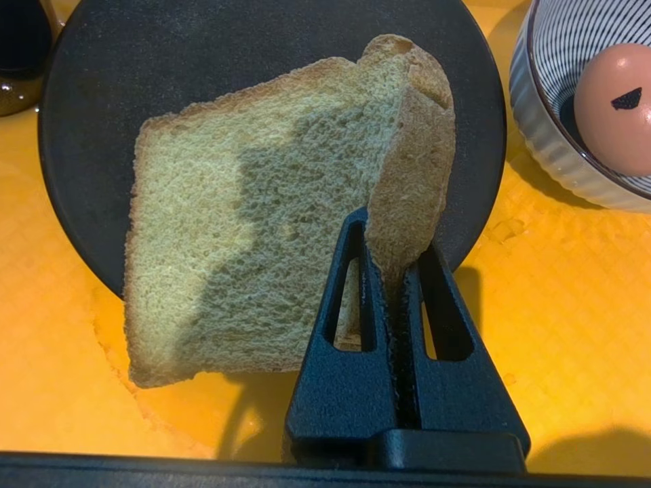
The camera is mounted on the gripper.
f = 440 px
The black plate @ (108, 89): less than 4 inches from camera? Answer yes or no.
No.

checking depth order, pixel (73, 76) or pixel (299, 228) nearer the camera?
Of pixel (73, 76) and pixel (299, 228), the lower depth value goes to pixel (299, 228).

Which of pixel (291, 50) and pixel (472, 411) is the camera farther from?
When pixel (291, 50) and pixel (472, 411) are compared by camera distance, the farther is pixel (291, 50).

pixel (282, 265) further than 10 inches from cam
Answer yes or no.
No.

